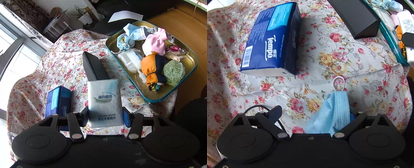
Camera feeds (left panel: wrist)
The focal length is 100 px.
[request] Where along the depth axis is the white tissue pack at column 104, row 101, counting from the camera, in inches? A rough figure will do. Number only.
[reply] 5
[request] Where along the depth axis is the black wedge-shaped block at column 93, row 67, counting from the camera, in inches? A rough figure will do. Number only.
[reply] 10
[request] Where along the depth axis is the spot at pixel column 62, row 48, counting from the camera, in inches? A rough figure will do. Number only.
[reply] 21
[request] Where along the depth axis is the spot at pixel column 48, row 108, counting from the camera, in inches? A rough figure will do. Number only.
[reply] 11
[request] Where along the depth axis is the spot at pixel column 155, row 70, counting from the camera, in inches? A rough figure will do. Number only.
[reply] 7
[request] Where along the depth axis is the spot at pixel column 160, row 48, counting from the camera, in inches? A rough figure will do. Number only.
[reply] 8
